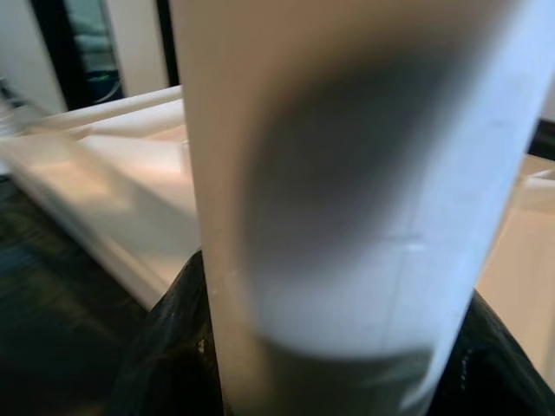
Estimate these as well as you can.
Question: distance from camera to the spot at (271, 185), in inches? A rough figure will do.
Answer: ~2 inches

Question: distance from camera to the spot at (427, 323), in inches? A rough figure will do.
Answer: ~2 inches

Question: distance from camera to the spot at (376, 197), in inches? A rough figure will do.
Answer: ~2 inches

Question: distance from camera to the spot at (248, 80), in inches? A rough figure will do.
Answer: ~2 inches

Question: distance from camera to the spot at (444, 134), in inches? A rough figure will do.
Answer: ~2 inches

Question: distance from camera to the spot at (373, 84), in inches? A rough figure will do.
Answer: ~2 inches

